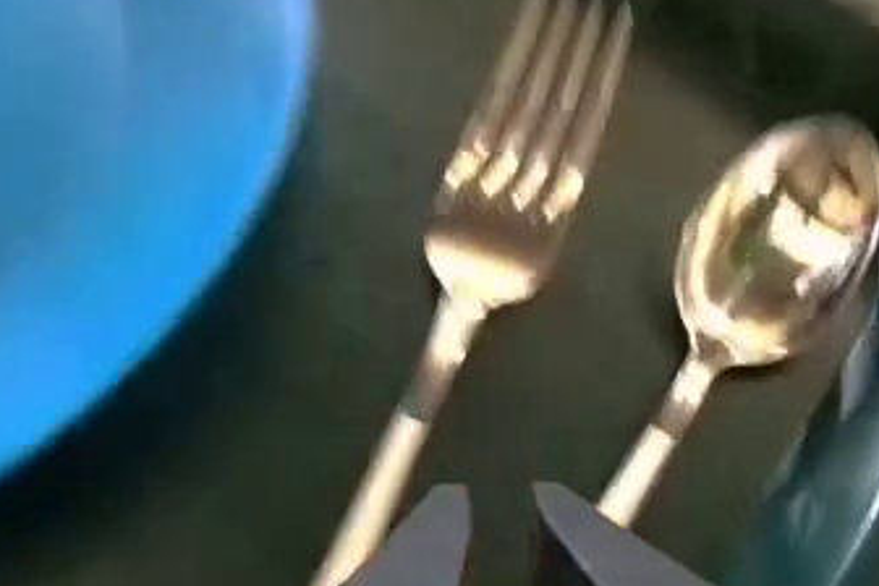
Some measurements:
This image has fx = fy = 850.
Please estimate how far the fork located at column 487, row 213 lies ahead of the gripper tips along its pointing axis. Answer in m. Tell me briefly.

0.083m from the fingertips.

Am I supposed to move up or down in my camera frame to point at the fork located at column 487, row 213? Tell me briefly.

Up, in the image.

